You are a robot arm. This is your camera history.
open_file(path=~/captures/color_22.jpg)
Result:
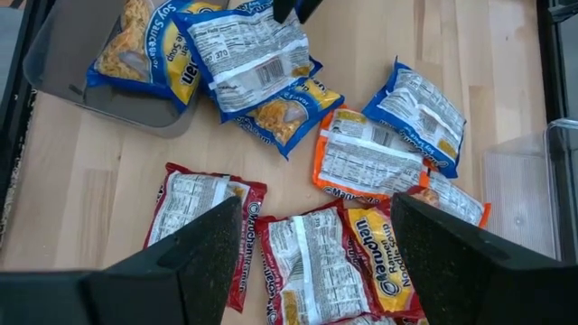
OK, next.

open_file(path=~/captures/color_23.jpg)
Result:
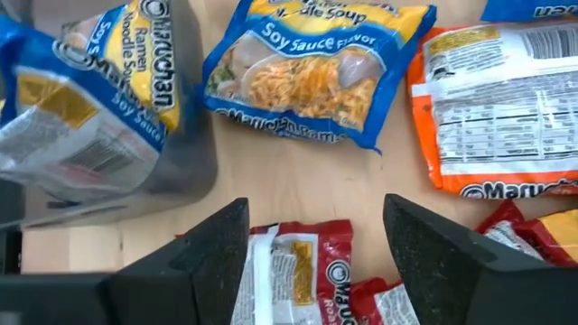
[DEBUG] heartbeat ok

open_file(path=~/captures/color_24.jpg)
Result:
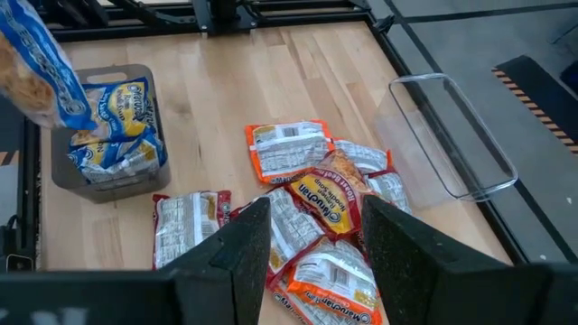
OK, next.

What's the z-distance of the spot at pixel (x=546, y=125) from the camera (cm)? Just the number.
196.5
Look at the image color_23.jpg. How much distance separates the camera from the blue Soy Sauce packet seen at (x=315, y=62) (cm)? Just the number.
18.4
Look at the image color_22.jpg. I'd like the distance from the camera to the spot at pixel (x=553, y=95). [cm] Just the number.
46.7
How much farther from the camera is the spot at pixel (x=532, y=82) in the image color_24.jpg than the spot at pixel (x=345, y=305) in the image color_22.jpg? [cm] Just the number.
186.8
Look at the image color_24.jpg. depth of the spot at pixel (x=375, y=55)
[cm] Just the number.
70.8
